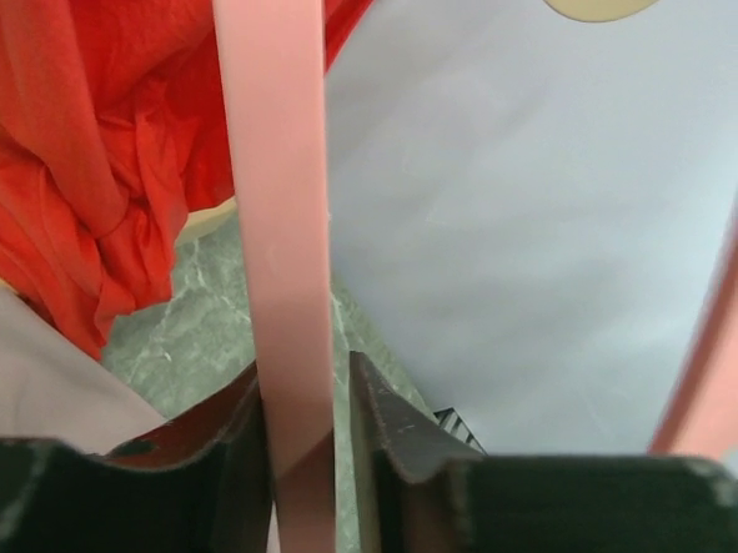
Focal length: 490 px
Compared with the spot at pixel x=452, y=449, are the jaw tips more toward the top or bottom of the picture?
Top.
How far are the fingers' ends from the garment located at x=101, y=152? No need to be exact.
21 centimetres.
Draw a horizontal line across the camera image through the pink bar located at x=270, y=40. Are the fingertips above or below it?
Below.
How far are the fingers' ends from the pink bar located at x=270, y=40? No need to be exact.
9 centimetres.
